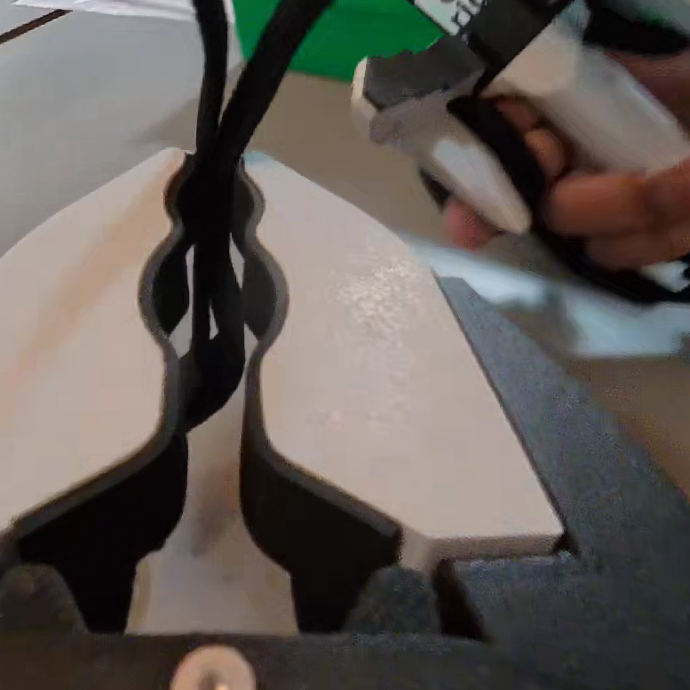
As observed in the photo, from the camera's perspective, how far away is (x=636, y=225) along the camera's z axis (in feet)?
0.788

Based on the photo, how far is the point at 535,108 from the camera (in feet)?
0.790

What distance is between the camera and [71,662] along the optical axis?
55 mm

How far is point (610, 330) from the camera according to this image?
0.297 m

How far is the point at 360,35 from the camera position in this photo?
0.427 meters

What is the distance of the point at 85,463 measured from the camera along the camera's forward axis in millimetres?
70

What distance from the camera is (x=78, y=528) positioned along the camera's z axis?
0.223ft
